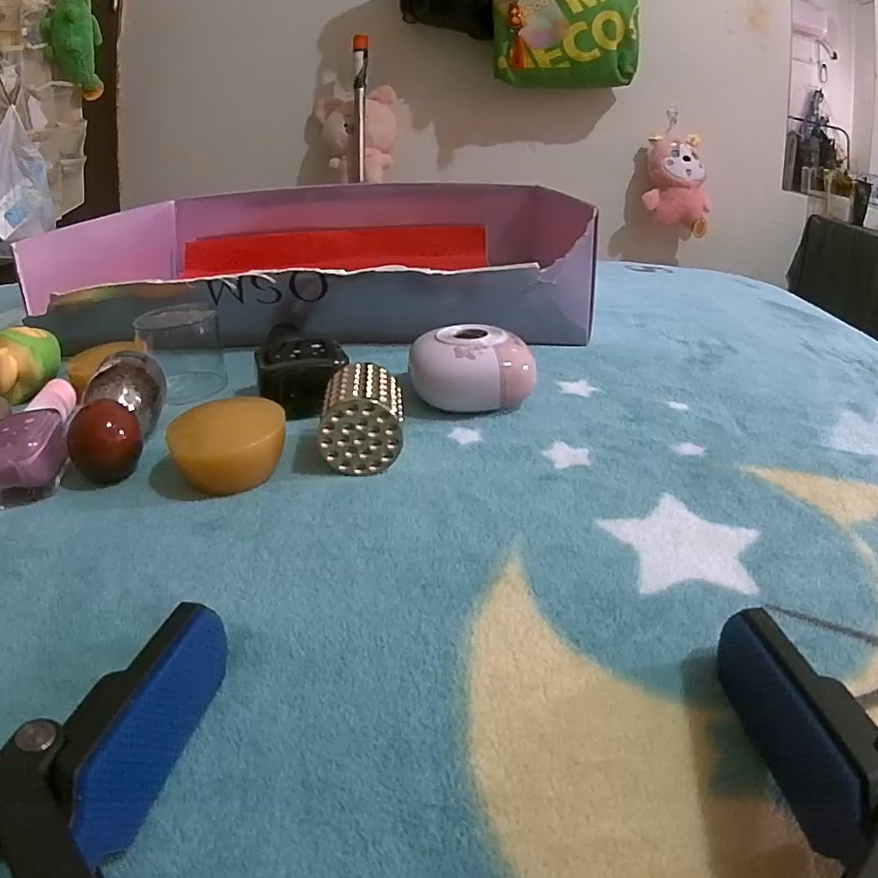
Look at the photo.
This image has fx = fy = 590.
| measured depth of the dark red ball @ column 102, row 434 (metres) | 0.157 |
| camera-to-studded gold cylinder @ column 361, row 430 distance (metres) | 0.169 |
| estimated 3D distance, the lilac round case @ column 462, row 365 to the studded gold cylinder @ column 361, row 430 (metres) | 0.050 |
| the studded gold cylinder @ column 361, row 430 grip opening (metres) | 0.024 |
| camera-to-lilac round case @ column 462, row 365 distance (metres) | 0.203 |
